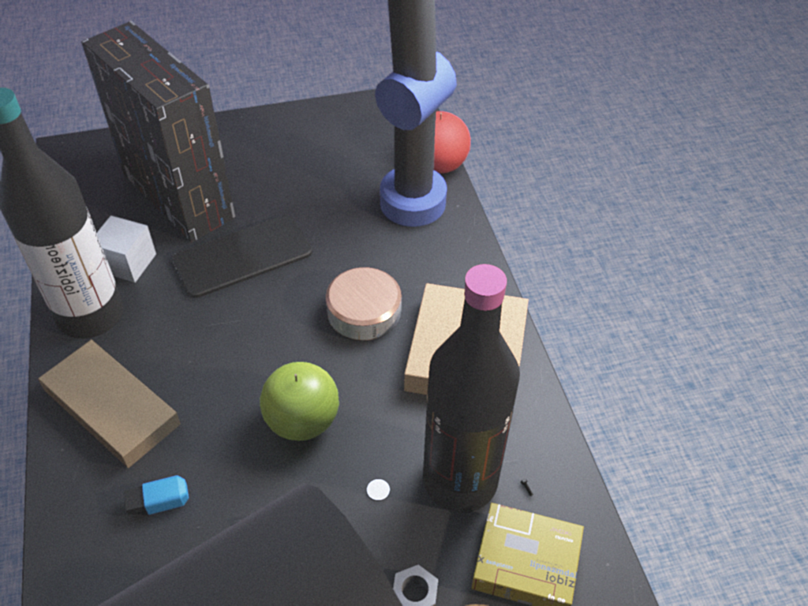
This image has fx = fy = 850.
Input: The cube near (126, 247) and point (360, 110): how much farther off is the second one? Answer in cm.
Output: 24.3 centimetres
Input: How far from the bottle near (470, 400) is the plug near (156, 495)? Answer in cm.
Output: 33.6 centimetres
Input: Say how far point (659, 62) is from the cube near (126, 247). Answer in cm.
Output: 214.1 centimetres
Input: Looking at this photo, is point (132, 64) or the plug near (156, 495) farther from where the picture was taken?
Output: point (132, 64)
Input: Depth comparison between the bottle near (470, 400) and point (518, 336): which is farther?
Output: point (518, 336)
